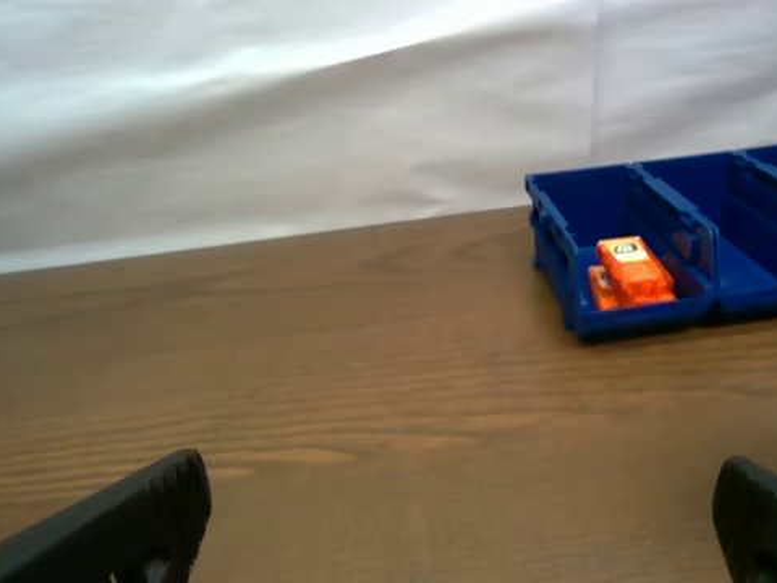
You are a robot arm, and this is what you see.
1. The blue tray at pixel column 565, row 258: how far in front of the fingers, along the direction the hand points (centimeters)? Roughly is fine. Number only.
29
2. For alignment with the blue tray at pixel column 565, row 258, what lateral step should the arm take (centimeters)? Roughly is fine. Number only. Use signs: + is right.
7
